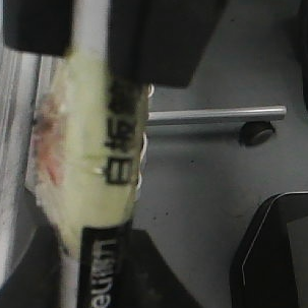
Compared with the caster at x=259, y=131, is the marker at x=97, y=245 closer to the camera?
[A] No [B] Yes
B
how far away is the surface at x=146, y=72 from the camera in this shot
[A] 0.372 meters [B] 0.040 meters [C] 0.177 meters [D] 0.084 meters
D
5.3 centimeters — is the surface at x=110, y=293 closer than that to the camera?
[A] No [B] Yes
A
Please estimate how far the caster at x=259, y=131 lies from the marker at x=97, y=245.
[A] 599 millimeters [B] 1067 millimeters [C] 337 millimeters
B
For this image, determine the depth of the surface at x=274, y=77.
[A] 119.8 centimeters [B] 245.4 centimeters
A
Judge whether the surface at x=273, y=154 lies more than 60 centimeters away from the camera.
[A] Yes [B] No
A
